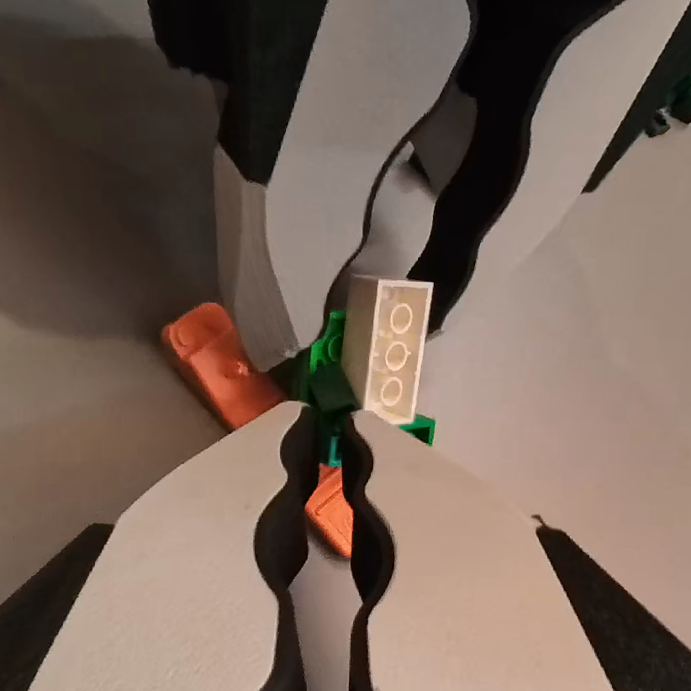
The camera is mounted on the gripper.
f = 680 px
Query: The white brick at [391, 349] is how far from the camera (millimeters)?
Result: Roughly 152mm.
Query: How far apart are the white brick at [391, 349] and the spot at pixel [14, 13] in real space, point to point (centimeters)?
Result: About 14.0cm, straight-line.
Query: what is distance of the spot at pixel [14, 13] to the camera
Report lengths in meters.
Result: Roughly 0.198m.
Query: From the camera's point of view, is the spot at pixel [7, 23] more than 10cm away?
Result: Yep.
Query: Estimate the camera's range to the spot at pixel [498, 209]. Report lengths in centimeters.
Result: Looks like 14.6cm.
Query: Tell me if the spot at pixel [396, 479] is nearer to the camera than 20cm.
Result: Yep.
